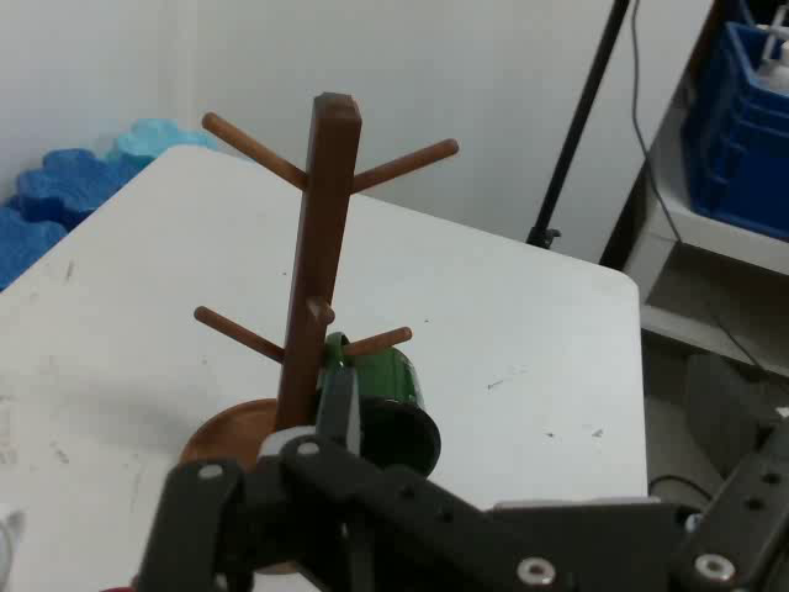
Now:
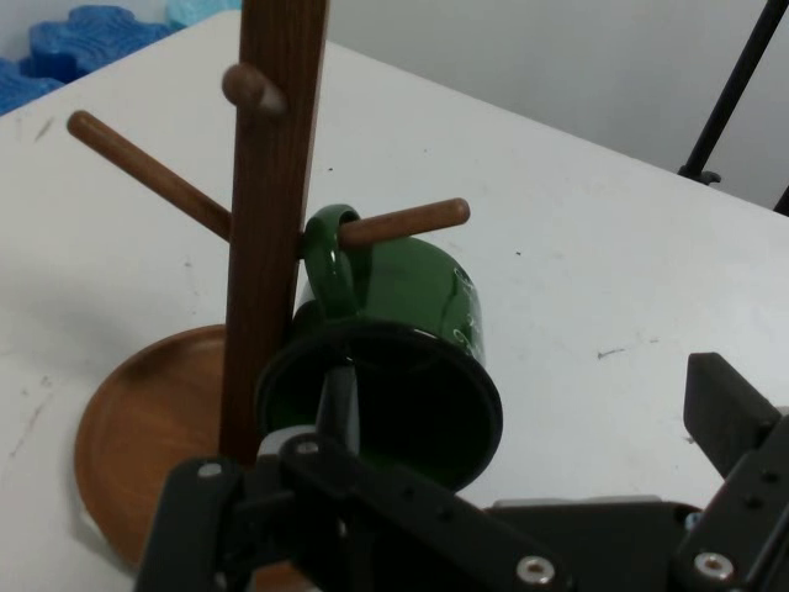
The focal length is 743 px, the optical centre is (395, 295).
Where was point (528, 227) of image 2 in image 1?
[429, 300]
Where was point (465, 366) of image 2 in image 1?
[417, 414]
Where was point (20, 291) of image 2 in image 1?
[98, 398]
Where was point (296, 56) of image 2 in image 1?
[325, 277]
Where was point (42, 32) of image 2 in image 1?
[28, 180]
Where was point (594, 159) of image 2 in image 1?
[468, 239]
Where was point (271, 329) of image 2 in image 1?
[305, 408]
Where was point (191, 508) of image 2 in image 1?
on the gripper
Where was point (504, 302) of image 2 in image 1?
[422, 358]
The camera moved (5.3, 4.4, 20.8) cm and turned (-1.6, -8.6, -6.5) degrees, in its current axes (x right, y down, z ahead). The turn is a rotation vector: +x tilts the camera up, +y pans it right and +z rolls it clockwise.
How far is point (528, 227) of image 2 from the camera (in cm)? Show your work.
Same point in image 1: (429, 300)
Lens distortion: small
With the camera's turn undone = (429, 300) rotated by (1.6, 8.6, 6.5) degrees = (543, 289)
Shift in y = 289 - 227 = 62 px
Pixels from centre = 289 - 295 = -6 px
Depth = (focal length × move down - pixels from centre × move ahead) / shift = (743 × 4.4 - (-6) × 20.8) / 62 = (3269.2 - (-124.8)) / 62 = 3394 / 62 = 54.7 cm
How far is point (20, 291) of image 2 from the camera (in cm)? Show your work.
Same point in image 1: (98, 398)
Lens distortion: small
With the camera's turn undone = (98, 398) rotated by (1.6, 8.6, 6.5) degrees = (213, 346)
Shift in x = 213 - 20 = 193 px
Pixels from centre = 213 - 395 = -182 px
Depth = (focal length × move right - pixels from centre × move ahead) / shift = (743 × 5.3 - (-182) × 20.8) / 193 = (3937.9 - (-3785.6)) / 193 = 7723.5 / 193 = 40.0 cm
